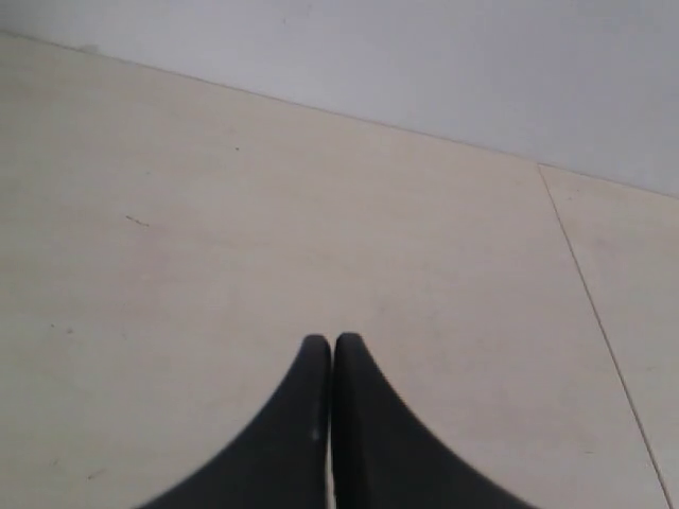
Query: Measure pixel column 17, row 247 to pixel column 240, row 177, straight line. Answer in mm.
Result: approximately 212 mm
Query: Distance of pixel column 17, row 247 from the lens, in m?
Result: approximately 0.434 m
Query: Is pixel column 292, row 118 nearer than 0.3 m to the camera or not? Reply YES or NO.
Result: NO
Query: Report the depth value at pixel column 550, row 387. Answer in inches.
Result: approximately 18.9 in
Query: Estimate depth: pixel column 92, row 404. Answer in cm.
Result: approximately 37.0 cm
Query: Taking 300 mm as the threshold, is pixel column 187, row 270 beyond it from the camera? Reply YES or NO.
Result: YES
